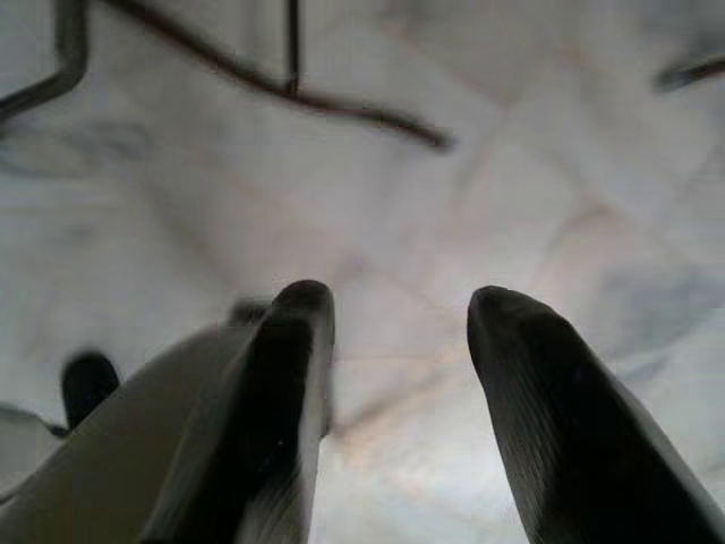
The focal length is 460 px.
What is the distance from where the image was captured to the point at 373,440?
637 mm

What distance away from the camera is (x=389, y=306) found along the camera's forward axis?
2.098 feet

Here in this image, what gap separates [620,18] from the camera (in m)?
0.820

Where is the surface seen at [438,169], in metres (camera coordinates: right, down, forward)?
(0.107, -0.142, 0.648)

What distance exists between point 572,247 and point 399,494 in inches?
16.90

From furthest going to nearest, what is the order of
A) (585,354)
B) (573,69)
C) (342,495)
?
1. (573,69)
2. (342,495)
3. (585,354)

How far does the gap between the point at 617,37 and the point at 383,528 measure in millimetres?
905

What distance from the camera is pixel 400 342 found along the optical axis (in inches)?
25.15

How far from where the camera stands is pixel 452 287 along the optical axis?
641mm

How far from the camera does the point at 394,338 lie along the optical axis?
639mm

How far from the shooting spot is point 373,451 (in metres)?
0.637

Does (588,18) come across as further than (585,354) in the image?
Yes

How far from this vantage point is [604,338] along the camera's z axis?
0.650 metres

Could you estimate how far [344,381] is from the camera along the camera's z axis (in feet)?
2.089

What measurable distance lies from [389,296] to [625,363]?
352 millimetres

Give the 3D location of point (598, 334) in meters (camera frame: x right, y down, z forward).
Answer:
(0.336, 0.093, 0.649)

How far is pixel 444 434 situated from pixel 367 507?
14.7 cm

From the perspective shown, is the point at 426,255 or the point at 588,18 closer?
the point at 426,255

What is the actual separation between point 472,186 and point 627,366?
1.110 feet

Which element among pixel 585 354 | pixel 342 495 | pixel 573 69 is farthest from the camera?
pixel 573 69

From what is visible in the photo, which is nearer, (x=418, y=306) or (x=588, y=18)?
(x=418, y=306)

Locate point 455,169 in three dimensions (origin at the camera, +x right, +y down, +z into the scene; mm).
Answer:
(132, -143, 650)

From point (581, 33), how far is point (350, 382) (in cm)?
72.1
